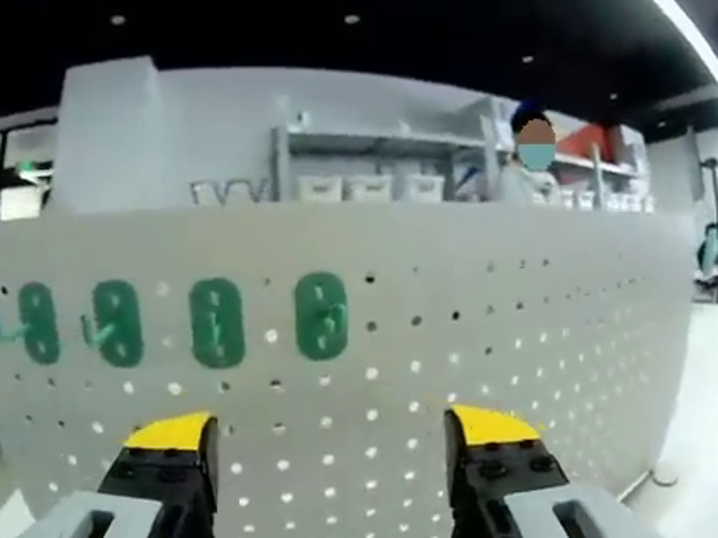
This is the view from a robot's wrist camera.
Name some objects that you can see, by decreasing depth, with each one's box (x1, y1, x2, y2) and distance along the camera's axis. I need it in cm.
1. white storage bin: [404, 175, 445, 202], 216.6 cm
2. white storage bin: [346, 175, 392, 202], 212.3 cm
3. white storage bin: [297, 175, 343, 202], 205.6 cm
4. green plastic hook: [188, 278, 246, 368], 16.6 cm

